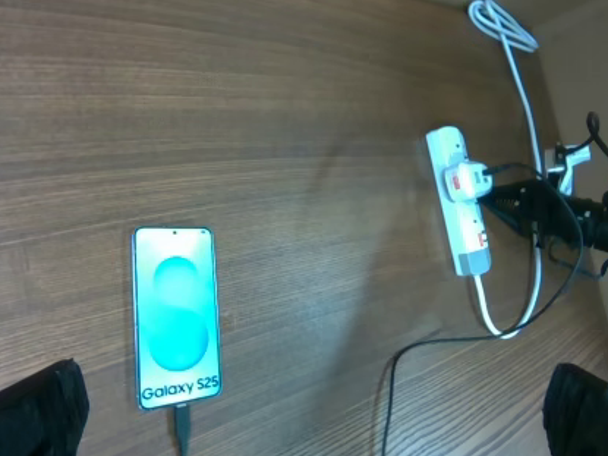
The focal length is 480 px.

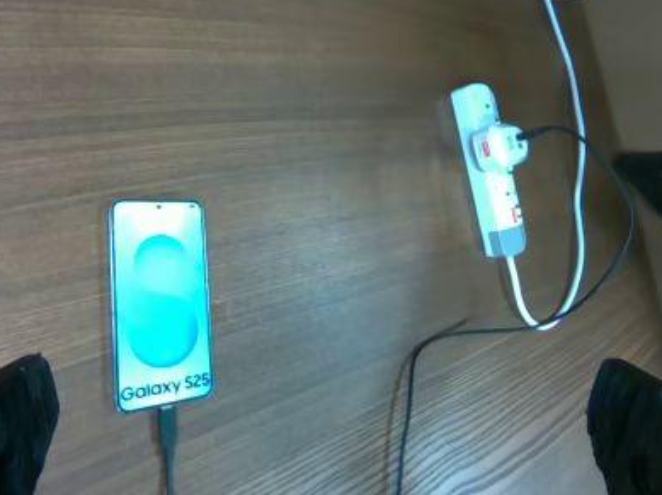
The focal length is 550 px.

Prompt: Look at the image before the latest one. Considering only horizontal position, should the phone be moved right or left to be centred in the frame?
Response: right

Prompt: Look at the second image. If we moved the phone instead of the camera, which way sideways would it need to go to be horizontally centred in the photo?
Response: right

